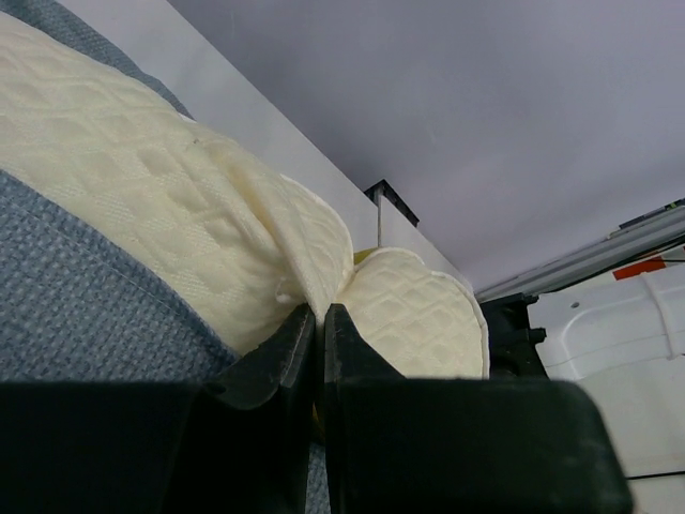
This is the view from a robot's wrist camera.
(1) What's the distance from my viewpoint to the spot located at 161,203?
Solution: 0.135 metres
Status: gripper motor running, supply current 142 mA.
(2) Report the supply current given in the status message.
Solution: The supply current is 142 mA.
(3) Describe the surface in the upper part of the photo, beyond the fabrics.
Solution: It is a plain, smooth, pale grey surface.
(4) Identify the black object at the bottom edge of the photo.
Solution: It is a gripper with two dark jaws.
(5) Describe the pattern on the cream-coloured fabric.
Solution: The cream fabric has a quilted diamond pattern.
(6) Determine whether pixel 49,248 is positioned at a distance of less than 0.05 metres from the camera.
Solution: Nope
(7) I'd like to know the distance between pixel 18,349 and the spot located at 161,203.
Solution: 0.056 metres
